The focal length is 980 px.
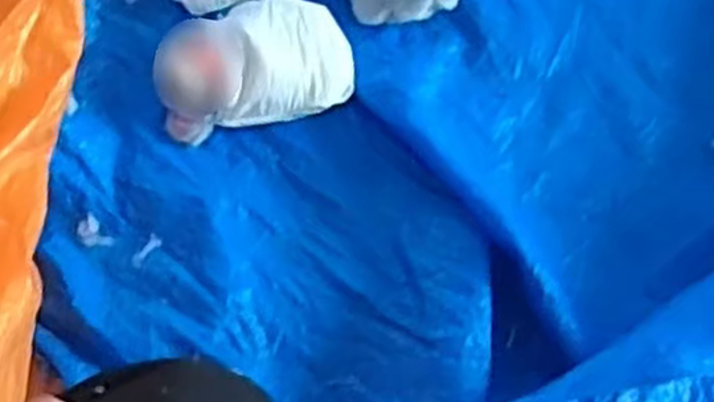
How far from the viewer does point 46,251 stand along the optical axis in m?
0.830

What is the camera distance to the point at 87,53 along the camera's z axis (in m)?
0.923

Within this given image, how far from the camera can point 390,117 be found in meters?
0.924

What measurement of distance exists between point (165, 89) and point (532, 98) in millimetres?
353

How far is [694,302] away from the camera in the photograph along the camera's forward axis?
2.683ft

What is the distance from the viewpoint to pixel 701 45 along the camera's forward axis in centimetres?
102.6

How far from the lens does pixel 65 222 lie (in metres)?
0.848

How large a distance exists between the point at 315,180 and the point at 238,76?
0.121 m

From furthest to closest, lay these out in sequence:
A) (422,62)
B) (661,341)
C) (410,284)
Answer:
(422,62) → (410,284) → (661,341)

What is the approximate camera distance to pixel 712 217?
3.014 feet

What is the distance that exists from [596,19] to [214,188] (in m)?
0.438

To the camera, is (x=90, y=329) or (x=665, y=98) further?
(x=665, y=98)

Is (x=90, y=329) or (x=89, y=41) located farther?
(x=89, y=41)

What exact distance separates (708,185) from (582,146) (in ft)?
0.376

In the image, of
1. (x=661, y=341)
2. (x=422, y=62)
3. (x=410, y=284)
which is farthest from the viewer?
(x=422, y=62)

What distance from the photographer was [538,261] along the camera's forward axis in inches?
33.82

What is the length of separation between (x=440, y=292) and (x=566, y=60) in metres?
0.306

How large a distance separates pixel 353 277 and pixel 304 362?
0.085 metres

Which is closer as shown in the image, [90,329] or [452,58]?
[90,329]

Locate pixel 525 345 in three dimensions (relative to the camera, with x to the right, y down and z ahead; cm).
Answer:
(14.0, 12.1, 85.5)

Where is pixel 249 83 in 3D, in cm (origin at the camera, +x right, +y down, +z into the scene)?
(-9.9, -10.8, 89.7)

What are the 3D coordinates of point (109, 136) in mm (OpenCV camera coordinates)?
(-231, -60, 897)

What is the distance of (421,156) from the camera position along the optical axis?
90.2 cm
